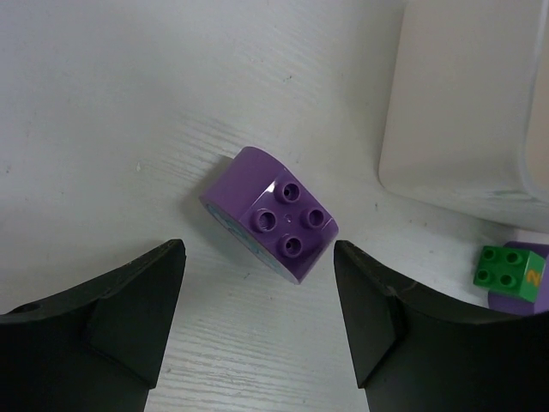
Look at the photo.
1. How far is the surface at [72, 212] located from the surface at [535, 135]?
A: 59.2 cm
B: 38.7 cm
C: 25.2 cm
C
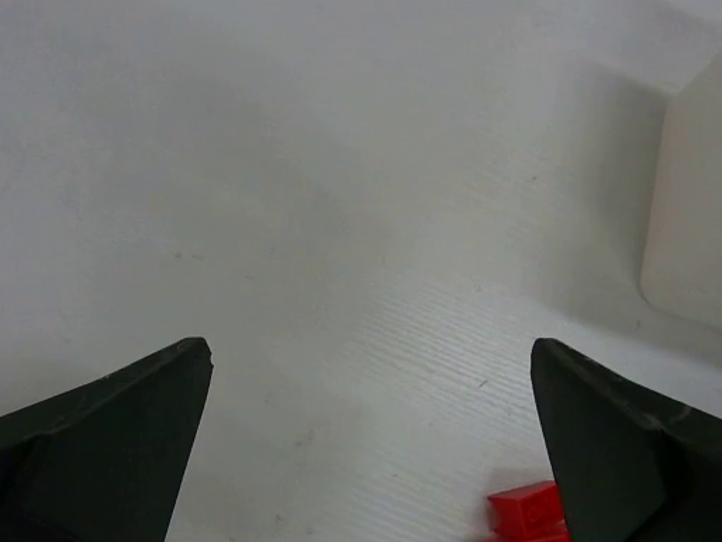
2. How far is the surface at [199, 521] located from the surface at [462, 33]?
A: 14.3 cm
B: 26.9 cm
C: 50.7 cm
B
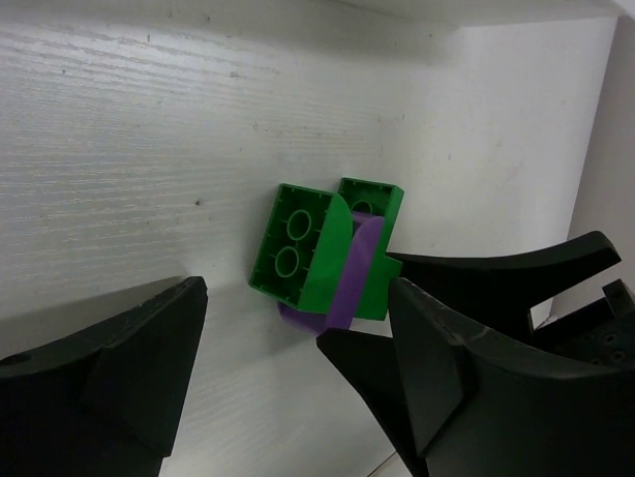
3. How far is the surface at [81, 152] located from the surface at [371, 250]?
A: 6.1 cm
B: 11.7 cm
B
